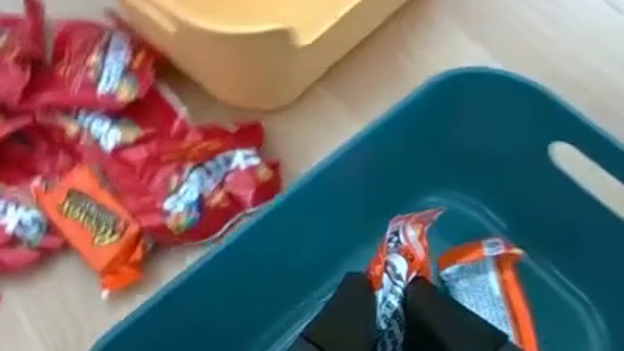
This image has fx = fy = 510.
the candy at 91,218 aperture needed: 2.9 cm
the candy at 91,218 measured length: 5.9 cm
